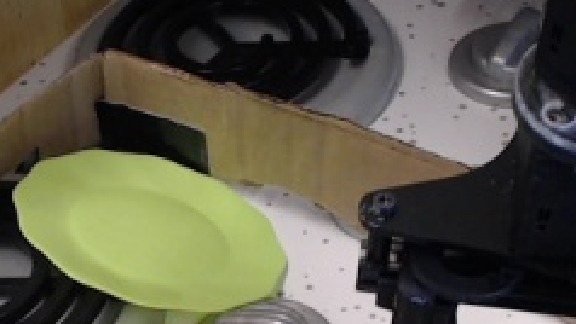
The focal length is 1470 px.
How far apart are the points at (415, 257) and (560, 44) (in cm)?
7.4
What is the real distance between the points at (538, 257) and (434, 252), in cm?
2.8
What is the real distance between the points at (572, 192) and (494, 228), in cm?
2.9
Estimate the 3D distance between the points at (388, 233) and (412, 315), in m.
0.024
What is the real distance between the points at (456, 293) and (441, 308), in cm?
1.1
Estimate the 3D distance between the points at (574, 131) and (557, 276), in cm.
4.8
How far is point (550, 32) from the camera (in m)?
0.313
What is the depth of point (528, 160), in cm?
33.7
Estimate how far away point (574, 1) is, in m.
0.302
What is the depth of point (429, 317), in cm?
37.3
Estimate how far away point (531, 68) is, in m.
0.327
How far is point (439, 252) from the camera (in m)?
0.369
